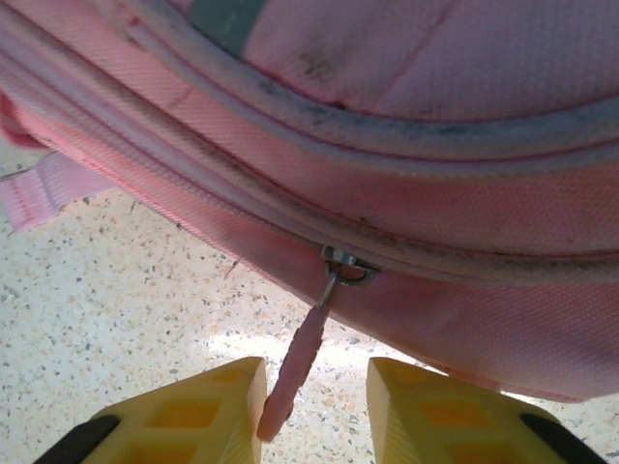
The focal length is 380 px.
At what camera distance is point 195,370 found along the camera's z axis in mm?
183

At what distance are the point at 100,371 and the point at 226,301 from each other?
3.21 inches

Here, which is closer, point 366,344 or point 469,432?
point 469,432

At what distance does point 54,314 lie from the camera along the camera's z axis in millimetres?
192

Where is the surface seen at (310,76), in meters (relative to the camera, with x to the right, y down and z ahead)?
(0.000, -0.028, 0.066)

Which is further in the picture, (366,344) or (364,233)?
(366,344)

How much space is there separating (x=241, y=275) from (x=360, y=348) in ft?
0.205

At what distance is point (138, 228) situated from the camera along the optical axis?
0.582 feet

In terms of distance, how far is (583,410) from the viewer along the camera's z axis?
0.508ft

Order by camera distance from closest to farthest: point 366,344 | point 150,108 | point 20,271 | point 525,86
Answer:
1. point 525,86
2. point 150,108
3. point 366,344
4. point 20,271

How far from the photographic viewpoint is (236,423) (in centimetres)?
6.3

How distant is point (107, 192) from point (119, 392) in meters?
0.102

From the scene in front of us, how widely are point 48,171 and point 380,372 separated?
0.184m

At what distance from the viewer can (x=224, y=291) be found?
174mm

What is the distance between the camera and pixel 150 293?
0.181 meters

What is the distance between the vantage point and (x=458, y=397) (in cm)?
7.0

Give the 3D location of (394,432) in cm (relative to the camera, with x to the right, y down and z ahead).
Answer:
(1.5, 3.5, 6.6)
